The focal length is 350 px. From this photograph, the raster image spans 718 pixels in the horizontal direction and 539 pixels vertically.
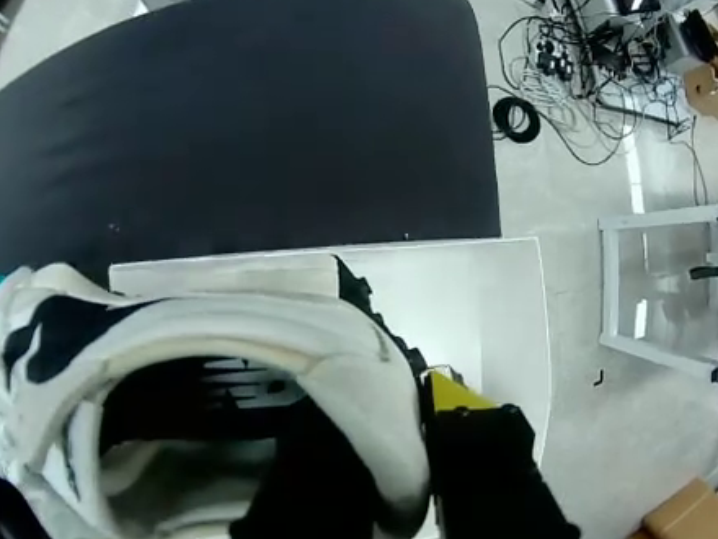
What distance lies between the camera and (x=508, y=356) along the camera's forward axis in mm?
331

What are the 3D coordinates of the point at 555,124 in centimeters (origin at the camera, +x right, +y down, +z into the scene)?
(80.3, -60.0, 116.6)

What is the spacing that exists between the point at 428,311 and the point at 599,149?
1371 mm

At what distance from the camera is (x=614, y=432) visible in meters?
1.266

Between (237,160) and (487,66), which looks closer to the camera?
(237,160)

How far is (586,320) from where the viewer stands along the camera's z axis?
122.6 cm

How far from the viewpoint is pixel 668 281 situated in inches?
46.87

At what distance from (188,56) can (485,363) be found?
57.4 centimetres

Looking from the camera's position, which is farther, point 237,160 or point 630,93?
point 630,93

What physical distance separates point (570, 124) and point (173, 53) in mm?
1445

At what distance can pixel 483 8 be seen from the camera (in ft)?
3.671

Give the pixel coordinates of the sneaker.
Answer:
[181, 358]

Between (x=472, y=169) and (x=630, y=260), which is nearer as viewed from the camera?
(x=472, y=169)

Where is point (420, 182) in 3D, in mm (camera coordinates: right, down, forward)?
(71, -103, 394)

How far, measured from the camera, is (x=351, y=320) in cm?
9.4

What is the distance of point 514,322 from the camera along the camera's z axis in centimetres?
31.0

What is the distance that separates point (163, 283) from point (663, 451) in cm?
262.3

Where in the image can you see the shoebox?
(487, 301)

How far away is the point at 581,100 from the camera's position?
1.157m
